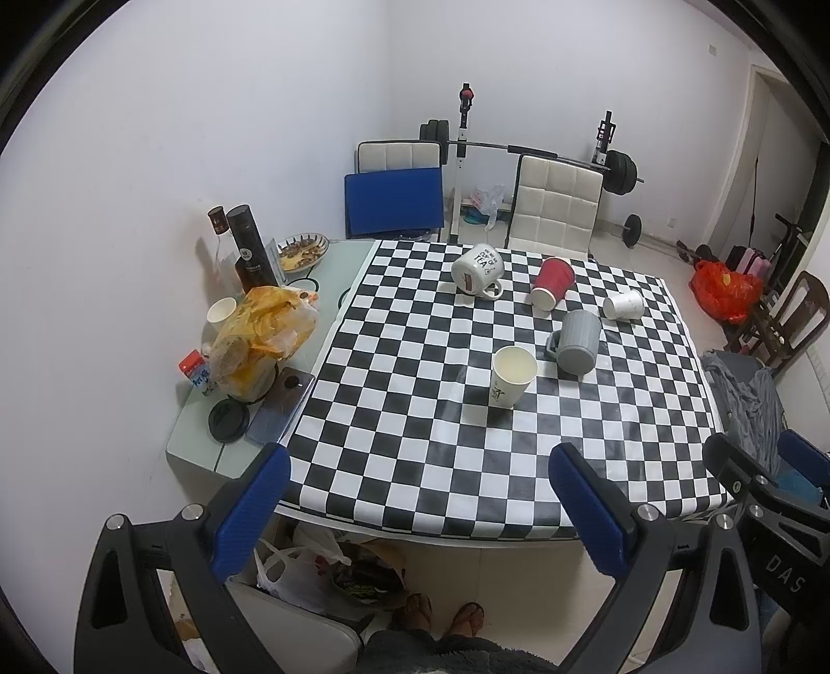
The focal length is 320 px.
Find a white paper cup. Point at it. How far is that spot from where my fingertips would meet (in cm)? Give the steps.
Where the fingertips would meet: at (417, 430), depth ≈ 13.1 cm
White paper cup: at (514, 370), depth ≈ 46.6 cm
Forward = object depth - fingertip depth = 46.6 - 13.1 = 33.5 cm
Right of the fingertips ≈ 14.6 cm
Down from the fingertips ≈ 0.1 cm
Straight-line distance = sqrt(forward^2 + right^2 + down^2) = sqrt(33.5^2 + 14.6^2 + 0.1^2) = 36.5 cm
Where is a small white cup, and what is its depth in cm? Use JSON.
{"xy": [223, 310], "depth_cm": 54.0}
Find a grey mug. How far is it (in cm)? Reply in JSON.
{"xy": [575, 345], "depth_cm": 50.0}
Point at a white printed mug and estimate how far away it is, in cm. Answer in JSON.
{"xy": [476, 272], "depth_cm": 61.7}
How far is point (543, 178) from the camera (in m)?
1.16
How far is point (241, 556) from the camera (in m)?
0.07
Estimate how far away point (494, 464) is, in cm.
44.1
